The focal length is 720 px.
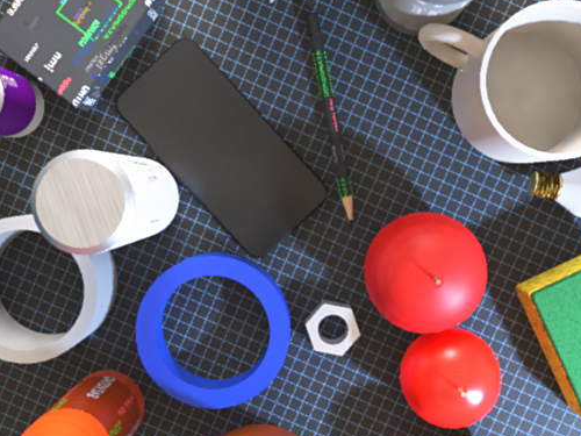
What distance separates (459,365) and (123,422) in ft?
0.690

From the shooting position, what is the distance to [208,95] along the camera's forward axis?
1.577ft

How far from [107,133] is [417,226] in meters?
0.219

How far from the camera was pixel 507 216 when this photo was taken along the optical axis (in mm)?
490

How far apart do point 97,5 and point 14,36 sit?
5.7 cm

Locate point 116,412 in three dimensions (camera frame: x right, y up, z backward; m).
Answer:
(-0.107, -0.120, -0.442)

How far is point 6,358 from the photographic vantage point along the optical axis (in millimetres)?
451

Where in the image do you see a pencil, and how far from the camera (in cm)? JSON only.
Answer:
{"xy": [330, 112], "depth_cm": 48.0}

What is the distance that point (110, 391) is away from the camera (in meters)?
0.460

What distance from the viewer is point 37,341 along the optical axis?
0.476 meters

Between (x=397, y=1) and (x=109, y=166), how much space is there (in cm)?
19.8

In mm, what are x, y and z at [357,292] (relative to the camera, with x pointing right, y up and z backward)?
(46, -51, -494)

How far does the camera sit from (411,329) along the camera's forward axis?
44.3 cm

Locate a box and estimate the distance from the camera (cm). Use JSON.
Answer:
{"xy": [77, 22], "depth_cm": 46.0}

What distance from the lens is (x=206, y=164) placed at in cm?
48.3

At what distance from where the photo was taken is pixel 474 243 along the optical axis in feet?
1.437
